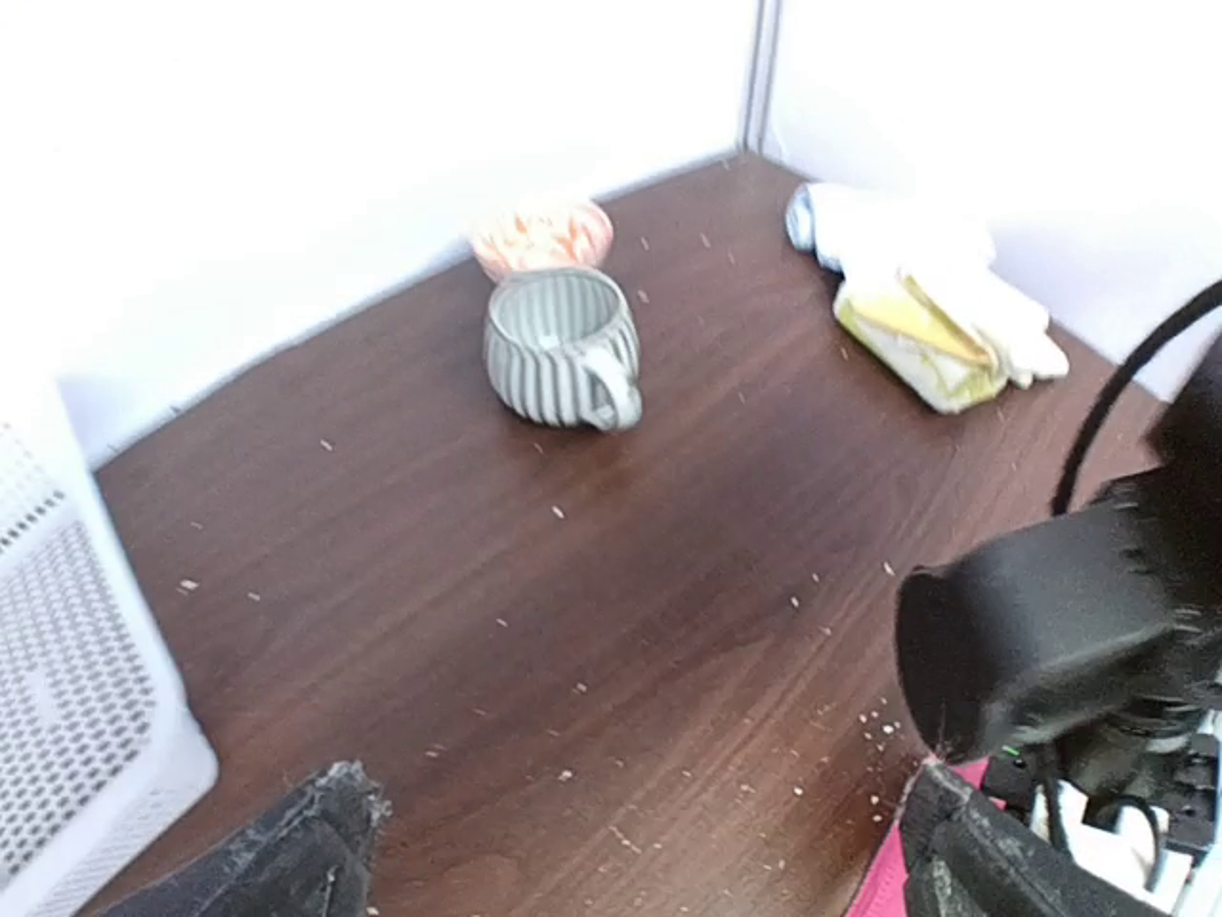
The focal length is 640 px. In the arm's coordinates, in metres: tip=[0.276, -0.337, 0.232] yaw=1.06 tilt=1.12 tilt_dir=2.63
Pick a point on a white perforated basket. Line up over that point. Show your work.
White perforated basket: pixel (107, 759)
Going straight down, the gripper lands at: (626, 890)
Error right in the picture ≈ -0.310 m
Error up in the picture ≈ 0.023 m
Picture right, in the arm's axes = (cos(yaw), sin(yaw)) = (cos(1.06), sin(1.06)) = (0.489, 0.872)
Picture up, in the arm's axes = (-sin(yaw), cos(yaw)) = (-0.872, 0.489)
Move = error right × picture right + error up × picture up = -0.310 × (0.489, 0.872) + 0.023 × (-0.872, 0.489) = (-0.172, -0.259) m
Target = tip + move = (0.276, -0.337) + (-0.172, -0.259) = (0.104, -0.596) m
Distance to move = √((-0.172)² + (-0.259)²) = 0.311 m
Lined up before moving (within 0.02 m)? 0.311 ≥ 0.02, so no
